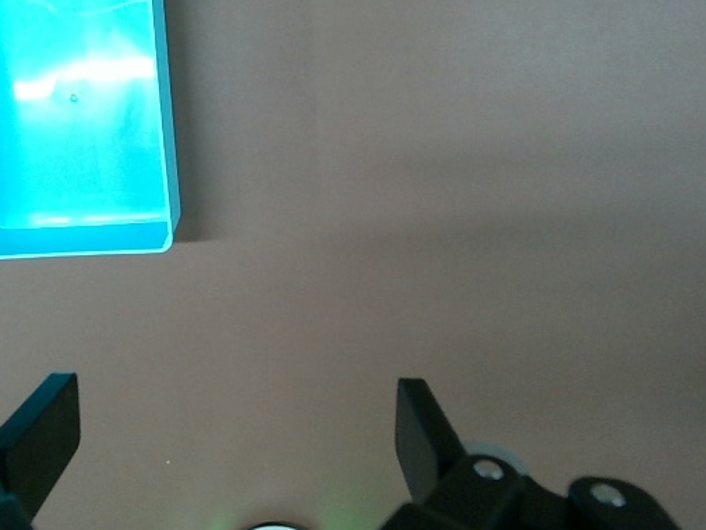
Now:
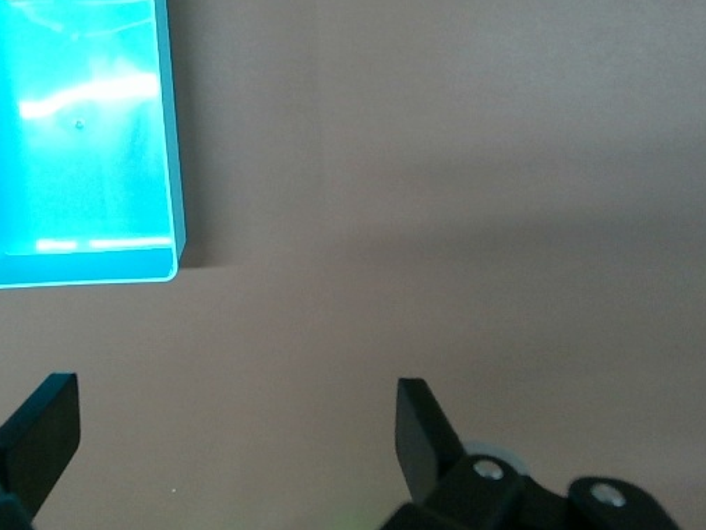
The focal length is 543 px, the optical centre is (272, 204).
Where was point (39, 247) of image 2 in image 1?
[35, 221]
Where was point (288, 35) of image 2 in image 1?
[283, 9]
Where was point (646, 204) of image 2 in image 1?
[637, 180]
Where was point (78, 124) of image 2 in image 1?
[73, 97]
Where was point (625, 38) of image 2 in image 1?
[619, 14]
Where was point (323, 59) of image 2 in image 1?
[318, 33]
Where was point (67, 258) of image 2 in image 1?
[63, 232]
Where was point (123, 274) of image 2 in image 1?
[118, 246]
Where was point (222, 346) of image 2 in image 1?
[217, 320]
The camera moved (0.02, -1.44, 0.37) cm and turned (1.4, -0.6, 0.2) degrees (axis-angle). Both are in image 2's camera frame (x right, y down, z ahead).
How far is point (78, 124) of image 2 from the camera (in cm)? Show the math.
Match in image 1: (73, 97)
Lens distortion: small
With the camera's turn undone = (73, 97) rotated by (-1.4, 0.6, -0.2) degrees = (80, 112)
Parallax in y = 112 − 124 = -12 px
Pixels from centre = 112 − 204 = -92 px
Depth = (focal length × move down − pixels from centre × move ahead) / parallax = (543 × (-1.44) − (-92) × 0.37) / (-12) = (-781.92 − (-34.04)) / (-12) = -747.88 / (-12) = 62.3 cm
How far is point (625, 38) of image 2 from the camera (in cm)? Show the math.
Match in image 1: (619, 14)
Lens distortion: small
With the camera's turn undone = (619, 14) rotated by (-1.4, 0.6, -0.2) degrees = (624, 26)
Parallax in y = 26 − 38 = -12 px
Pixels from centre = 26 − 204 = -178 px
Depth = (focal length × move down − pixels from centre × move ahead) / parallax = (543 × (-1.44) − (-178) × 0.37) / (-12) = (-781.92 − (-65.86)) / (-12) = -716.06 / (-12) = 59.7 cm
